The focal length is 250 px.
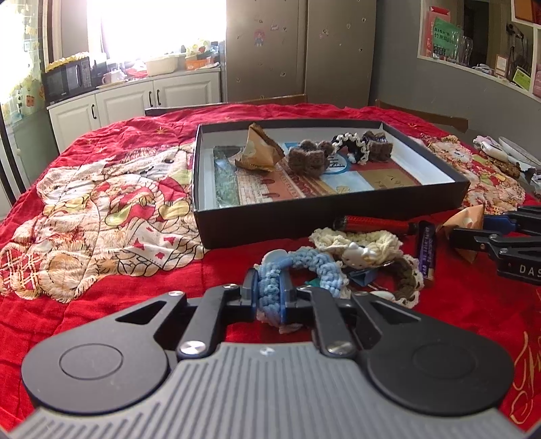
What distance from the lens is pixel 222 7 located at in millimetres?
999

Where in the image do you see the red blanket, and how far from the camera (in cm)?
(101, 304), 15.2 cm

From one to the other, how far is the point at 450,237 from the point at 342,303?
0.566 feet

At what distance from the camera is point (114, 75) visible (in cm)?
135.4

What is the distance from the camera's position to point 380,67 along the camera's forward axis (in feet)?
4.292

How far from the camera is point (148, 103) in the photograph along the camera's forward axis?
146.3cm

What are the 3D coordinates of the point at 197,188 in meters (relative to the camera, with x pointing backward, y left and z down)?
(-0.228, 0.065, -0.024)

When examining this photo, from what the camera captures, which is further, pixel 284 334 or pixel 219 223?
pixel 219 223

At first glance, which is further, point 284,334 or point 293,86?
point 293,86

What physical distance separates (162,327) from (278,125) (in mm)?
352

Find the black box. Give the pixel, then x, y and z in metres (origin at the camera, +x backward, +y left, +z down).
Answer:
[304,219], at (-0.207, -0.030, 0.004)

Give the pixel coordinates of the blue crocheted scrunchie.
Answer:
(298, 270)

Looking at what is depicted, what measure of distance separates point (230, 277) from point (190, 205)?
106 millimetres

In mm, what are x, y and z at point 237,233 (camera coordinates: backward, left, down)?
(-200, 25, 15)

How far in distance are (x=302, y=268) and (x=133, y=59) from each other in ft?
7.125

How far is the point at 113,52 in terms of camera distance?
148.2cm

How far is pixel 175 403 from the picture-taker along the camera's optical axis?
3.8 cm

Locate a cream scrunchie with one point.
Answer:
(358, 241)

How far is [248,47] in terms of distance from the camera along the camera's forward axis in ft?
3.663

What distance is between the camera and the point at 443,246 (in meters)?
0.206

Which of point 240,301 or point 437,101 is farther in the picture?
point 437,101
